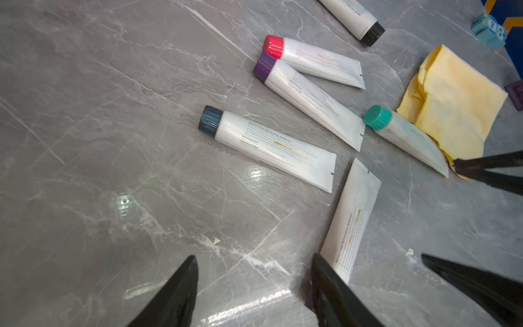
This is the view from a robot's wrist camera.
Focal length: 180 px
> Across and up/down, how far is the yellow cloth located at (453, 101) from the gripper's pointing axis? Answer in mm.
right by 335 millimeters, then up by 32 millimeters
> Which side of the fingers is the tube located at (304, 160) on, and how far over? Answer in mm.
right by 54 millimeters
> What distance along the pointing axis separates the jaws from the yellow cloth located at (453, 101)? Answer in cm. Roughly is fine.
about 26 centimeters
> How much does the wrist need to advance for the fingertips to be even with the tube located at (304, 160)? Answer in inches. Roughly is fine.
about 5 inches
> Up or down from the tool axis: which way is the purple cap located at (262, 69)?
up
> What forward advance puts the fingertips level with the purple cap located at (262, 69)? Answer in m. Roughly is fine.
about 0.17 meters
